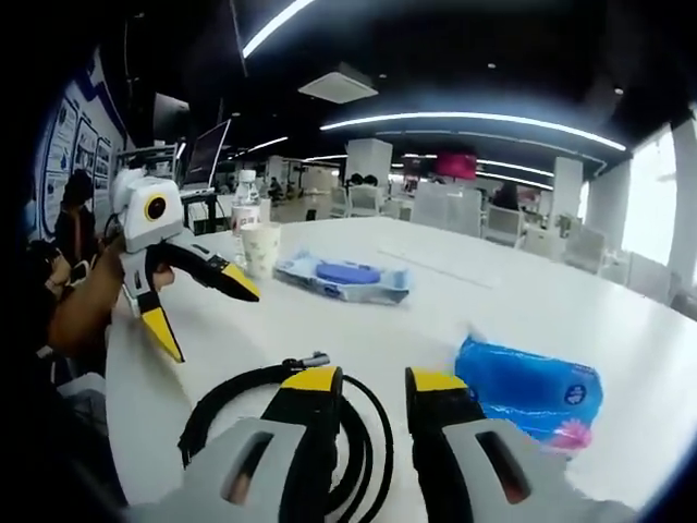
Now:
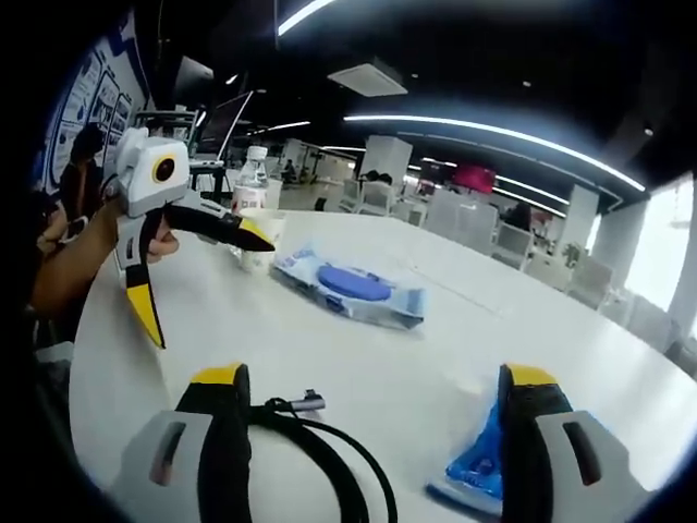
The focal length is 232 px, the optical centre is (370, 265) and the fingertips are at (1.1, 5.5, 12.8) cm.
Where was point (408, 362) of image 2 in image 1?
[400, 328]
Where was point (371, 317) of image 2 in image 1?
[364, 297]
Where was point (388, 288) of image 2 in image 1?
[378, 273]
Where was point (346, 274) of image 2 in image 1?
[341, 267]
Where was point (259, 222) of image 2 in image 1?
[258, 233]
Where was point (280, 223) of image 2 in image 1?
[277, 232]
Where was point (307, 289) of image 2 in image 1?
[307, 282]
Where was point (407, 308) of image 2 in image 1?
[395, 285]
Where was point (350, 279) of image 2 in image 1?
[344, 271]
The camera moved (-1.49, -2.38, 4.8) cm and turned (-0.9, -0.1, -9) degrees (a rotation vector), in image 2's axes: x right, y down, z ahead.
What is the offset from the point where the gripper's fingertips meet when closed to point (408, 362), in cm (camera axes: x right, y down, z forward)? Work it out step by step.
In image 1: (400, 328)
Lens distortion: too large to triangulate
Estimated depth ≈ 21.8 cm
Right of the camera ≈ 3.8 cm
Down from the camera ≈ 9.7 cm
Offset = (right, down, depth) - fingertips = (3.8, 9.7, 21.8) - (1.1, 5.5, 12.8) = (2.7, 4.2, 9.0) cm
Would closing now pinch that exact spot? no
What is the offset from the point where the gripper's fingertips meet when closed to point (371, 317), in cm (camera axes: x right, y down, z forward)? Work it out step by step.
In image 1: (364, 297)
Lens distortion: small
With the camera's turn undone = (364, 297) rotated by (0.9, 0.1, 9) degrees = (360, 292)
Shift in y = 292 - 317 = -25 px
Pixels from centre = 292 - 265 = 27 px
Depth = (focal length × move down - pixels from centre × move ahead) / shift = (232 × (-2.38) - 27 × 4.8) / (-25) = (-552.16 - 129.6) / (-25) = -681.76 / (-25) = 27.3 cm
Right of the camera = (x - centre x) × depth / focal length = (371 - 370) × 27.3 / 232 = 0.1 cm
Down from the camera = (y - centre y) × depth / focal length = (317 - 265) × 27.3 / 232 = 6.1 cm
Offset = (right, down, depth) - fingertips = (0.1, 6.1, 27.3) - (1.1, 5.5, 12.8) = (-1.0, 0.6, 14.5) cm
Would closing now pinch that exact spot? no
